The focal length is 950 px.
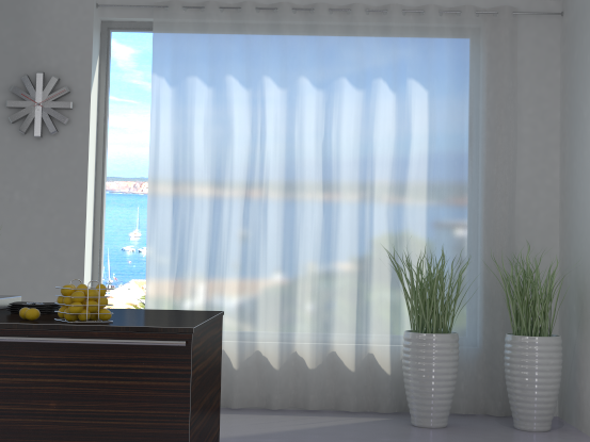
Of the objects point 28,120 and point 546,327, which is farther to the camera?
point 28,120

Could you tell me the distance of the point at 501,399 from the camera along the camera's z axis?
7075 millimetres

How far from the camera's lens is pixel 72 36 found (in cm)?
723

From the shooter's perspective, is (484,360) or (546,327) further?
(484,360)

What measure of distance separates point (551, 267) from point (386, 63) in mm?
1973

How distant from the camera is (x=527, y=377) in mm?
6454

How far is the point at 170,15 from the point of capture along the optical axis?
7.28m

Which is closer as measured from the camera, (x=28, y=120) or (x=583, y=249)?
(x=583, y=249)

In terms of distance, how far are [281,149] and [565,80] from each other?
2212 mm

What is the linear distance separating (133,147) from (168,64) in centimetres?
72

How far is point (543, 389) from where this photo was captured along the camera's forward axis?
644 centimetres

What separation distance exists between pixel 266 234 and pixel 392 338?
123cm

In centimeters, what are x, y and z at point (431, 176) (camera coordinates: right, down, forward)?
(104, -34, 718)

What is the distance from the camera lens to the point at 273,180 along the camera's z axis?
7.22 m

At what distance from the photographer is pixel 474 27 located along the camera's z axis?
7.23m

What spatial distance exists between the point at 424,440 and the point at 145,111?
11.0 ft

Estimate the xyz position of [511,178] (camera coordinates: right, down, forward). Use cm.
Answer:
(165, -33, 719)

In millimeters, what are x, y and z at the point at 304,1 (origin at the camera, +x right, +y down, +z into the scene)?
(75, -1717, 7357)

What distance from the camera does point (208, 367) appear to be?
14.4 ft

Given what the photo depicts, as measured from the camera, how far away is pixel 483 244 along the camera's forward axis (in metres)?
7.22

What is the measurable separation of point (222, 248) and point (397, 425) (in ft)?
6.10
